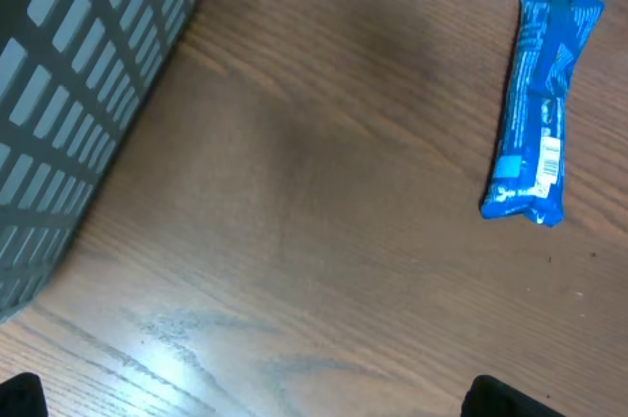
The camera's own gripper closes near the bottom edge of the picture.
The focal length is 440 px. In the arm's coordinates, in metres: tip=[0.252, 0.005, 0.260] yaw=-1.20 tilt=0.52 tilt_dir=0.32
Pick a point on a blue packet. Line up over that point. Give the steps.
Blue packet: at (556, 20)
Going straight down, the gripper lands at: (239, 304)
Offset right in the picture ≈ 0.257 m
Offset up in the picture ≈ 0.235 m
Picture right, in the arm's axes = (cos(yaw), sin(yaw)) = (cos(-1.20), sin(-1.20)) = (0.362, -0.932)
Picture up, in the arm's axes = (-sin(yaw), cos(yaw)) = (0.932, 0.362)
Move = offset right * picture right + offset up * picture up = 0.257 * (0.362, -0.932) + 0.235 * (0.932, 0.362) = (0.312, -0.154) m
Goal = tip + move = (0.252, 0.005) + (0.312, -0.154) = (0.564, -0.149) m
Distance to move = sqrt(0.312^2 + (-0.154)^2) = 0.348 m
Lined up to begin with (within 0.02 m)? 0.348 >= 0.02, so no
